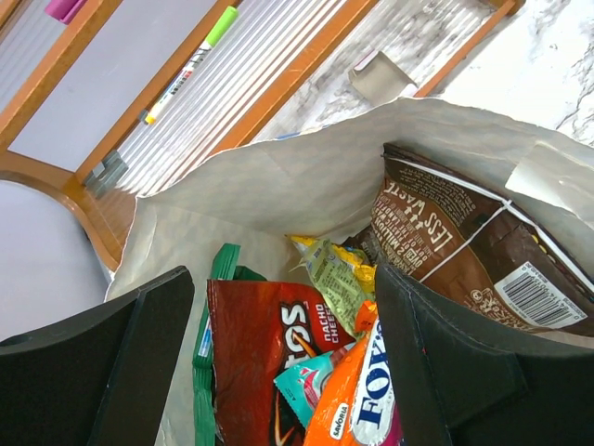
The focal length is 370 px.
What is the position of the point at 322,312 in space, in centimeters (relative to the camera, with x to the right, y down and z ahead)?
(2.0, 7.7, 33.1)

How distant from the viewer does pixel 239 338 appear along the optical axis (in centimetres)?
26.0

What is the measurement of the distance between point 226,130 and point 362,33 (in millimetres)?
264

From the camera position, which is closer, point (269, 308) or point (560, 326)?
point (560, 326)

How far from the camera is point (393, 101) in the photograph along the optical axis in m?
0.168

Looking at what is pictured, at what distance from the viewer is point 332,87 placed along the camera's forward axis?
1.584 feet

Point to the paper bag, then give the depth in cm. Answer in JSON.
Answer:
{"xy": [279, 181], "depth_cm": 24.3}

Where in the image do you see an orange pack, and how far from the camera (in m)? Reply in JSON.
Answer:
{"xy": [367, 395], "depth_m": 0.254}

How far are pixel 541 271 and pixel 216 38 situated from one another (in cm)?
34.2

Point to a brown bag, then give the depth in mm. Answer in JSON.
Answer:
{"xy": [455, 242], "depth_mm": 258}

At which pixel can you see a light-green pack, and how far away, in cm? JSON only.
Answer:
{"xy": [339, 280], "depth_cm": 34.2}

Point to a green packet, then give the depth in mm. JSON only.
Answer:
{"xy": [206, 357], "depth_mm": 241}

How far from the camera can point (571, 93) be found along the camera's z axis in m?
0.377

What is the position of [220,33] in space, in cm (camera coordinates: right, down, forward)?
(-7.9, -19.1, 35.6)

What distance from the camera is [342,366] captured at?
0.891 feet

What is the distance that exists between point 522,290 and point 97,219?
0.377 meters

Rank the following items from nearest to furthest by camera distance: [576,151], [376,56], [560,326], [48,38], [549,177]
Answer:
[576,151], [549,177], [560,326], [48,38], [376,56]

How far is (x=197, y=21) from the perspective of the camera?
368 mm

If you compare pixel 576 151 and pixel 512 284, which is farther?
pixel 512 284

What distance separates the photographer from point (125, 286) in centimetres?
21.2

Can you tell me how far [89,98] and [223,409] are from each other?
32.6cm

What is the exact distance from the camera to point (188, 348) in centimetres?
26.2
